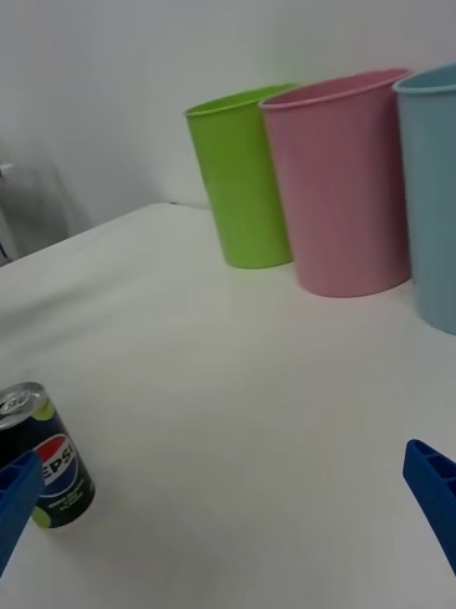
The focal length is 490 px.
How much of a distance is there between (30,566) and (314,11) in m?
0.672

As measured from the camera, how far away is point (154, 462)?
399 mm

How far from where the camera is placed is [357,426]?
0.386 meters

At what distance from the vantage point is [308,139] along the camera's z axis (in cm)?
49.8

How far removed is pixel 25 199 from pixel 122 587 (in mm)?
2252

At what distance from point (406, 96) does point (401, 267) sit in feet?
0.710

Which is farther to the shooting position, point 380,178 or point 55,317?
point 55,317

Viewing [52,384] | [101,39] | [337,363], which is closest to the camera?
[337,363]

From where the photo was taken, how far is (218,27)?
2.533ft

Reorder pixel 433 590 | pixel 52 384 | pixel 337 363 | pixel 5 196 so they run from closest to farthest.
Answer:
pixel 433 590 → pixel 337 363 → pixel 52 384 → pixel 5 196

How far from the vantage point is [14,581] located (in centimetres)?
32.6

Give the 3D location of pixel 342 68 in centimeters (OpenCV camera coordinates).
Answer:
(14.5, -29.9, 62.9)

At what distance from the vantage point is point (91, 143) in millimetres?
1368

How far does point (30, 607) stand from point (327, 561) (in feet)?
0.636

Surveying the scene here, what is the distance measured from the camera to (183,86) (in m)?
0.912

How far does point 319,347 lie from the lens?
49.6 centimetres

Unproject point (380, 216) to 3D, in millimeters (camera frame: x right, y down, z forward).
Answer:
(163, -93, 528)

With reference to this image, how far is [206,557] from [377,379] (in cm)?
21.3

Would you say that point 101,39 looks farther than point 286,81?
Yes

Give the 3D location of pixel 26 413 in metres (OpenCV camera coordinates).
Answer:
(-0.136, 0.074, 0.325)

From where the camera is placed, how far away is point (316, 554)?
29.6 cm

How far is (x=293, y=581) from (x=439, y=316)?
293 mm

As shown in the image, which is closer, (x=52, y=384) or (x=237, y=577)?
(x=237, y=577)
